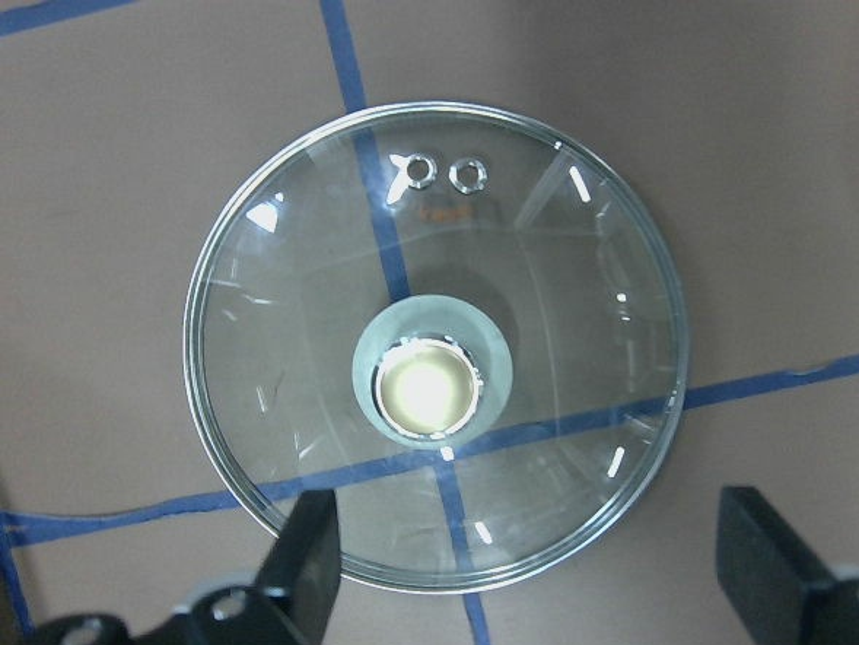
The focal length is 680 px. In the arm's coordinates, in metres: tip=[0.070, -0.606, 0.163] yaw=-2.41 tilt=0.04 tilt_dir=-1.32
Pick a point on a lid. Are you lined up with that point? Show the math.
Lid: at (435, 327)
Where the gripper would land: (505, 378)
Gap right in the image ≈ -0.030 m
Gap up in the image ≈ 0.025 m
Image right, in the arm's axes = (cos(yaw), sin(yaw)) = (cos(-2.41), sin(-2.41)) = (-0.744, -0.668)
Image up, in the arm's axes = (-sin(yaw), cos(yaw)) = (0.668, -0.744)
Move = gap right × image right + gap up × image up = -0.030 × (-0.744, -0.668) + 0.025 × (0.668, -0.744) = (0.039, 0.001) m
Goal = tip + move = (0.070, -0.606) + (0.039, 0.001) = (0.109, -0.605) m
Distance to move = √(0.039² + 0.001²) = 0.039 m
Lined up (within 0.02 m)? 0.039 ≥ 0.02, so no
